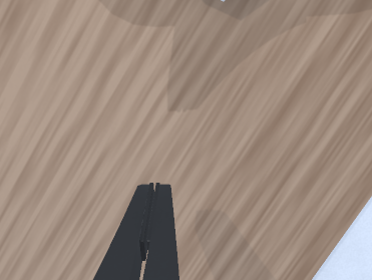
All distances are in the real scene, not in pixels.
The estimated distance from pixel [361, 264] to pixel [275, 199] is 0.041 m.
The estimated distance from pixel [113, 151] to pixel [146, 110] is 0.017 m.
The estimated distance from pixel [81, 93] to pixel [226, 48] is 0.045 m.
